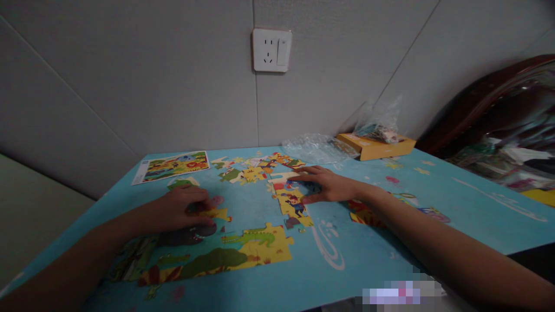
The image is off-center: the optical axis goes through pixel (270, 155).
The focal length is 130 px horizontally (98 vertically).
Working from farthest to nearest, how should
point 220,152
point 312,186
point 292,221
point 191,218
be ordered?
1. point 220,152
2. point 312,186
3. point 292,221
4. point 191,218

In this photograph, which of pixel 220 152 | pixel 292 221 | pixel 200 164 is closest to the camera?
pixel 292 221

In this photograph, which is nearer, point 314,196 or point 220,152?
point 314,196

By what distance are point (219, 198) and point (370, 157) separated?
1.569 feet

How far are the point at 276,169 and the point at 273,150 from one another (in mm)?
128

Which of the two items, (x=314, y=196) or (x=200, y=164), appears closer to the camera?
(x=314, y=196)

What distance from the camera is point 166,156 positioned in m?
0.447

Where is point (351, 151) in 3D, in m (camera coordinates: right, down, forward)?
(0.254, -0.017, 0.419)

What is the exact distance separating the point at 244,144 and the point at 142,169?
31.1 centimetres

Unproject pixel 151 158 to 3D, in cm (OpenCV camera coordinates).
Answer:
(-38.4, 1.2, 43.5)

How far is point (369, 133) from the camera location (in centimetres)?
46.4

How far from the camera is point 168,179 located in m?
0.348

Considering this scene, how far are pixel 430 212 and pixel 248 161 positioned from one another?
449mm

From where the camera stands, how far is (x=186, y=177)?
355 mm

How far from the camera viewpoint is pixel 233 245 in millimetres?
217

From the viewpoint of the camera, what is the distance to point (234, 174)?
36.7cm

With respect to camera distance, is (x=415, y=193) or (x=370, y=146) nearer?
(x=415, y=193)

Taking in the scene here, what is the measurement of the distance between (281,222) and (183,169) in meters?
0.317

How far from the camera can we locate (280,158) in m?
0.437

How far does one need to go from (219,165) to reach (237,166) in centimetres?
5.5

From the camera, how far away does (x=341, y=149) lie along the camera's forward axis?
44.0cm

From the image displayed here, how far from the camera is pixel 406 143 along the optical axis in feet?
1.464

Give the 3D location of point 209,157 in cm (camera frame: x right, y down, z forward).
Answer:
(-19.7, 1.1, 43.6)
